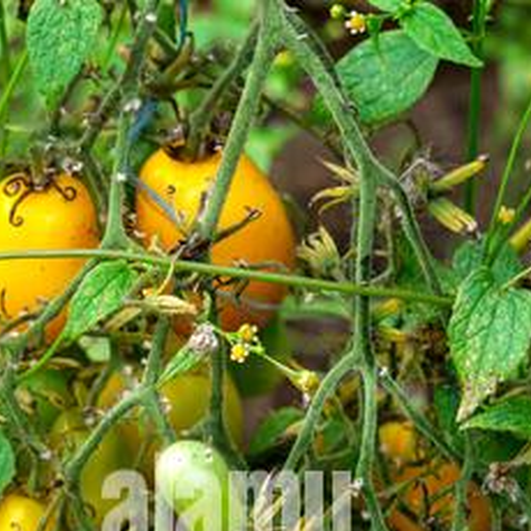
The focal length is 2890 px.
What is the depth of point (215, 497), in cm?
89.9
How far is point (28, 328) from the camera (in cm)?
94.9
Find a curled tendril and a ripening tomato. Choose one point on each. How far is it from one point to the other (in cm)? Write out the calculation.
Curled tendril: at (28, 188), depth ~ 97.1 cm
Ripening tomato: at (241, 206), depth ~ 95.7 cm
Offset in the image plane ~ 7.2 cm
Depth offset = 97.1 - 95.7 = 1.4 cm
Straight-line distance = sqrt(offset in the image plane**2 + depth offset**2) = sqrt(7.2**2 + 1.4**2) = 7.3 cm
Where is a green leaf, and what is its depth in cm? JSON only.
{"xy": [490, 335], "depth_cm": 89.6}
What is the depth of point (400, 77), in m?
0.932
